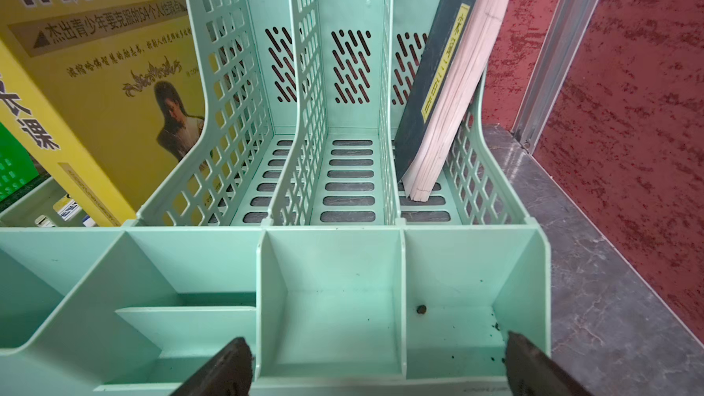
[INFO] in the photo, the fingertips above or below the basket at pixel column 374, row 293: below
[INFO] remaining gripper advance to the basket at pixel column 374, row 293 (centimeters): 8.2
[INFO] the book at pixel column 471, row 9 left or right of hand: right
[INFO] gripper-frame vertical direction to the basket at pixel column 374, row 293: down
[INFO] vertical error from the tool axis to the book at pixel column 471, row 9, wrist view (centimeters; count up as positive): 12.0
